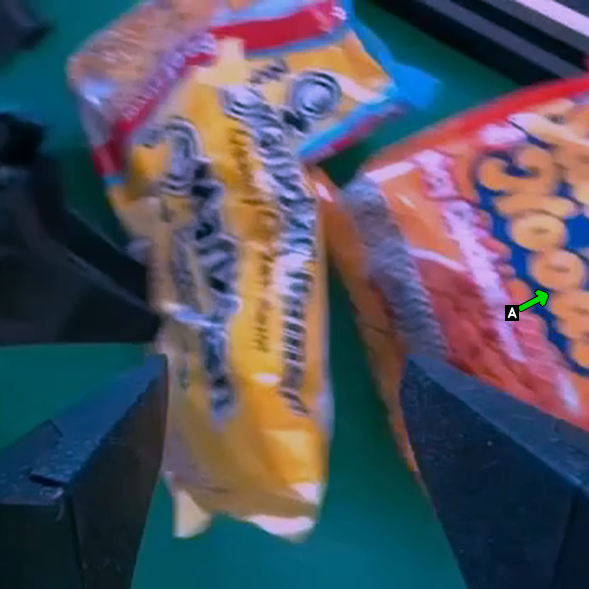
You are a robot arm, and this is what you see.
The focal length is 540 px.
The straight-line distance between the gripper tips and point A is 3.6 inches.
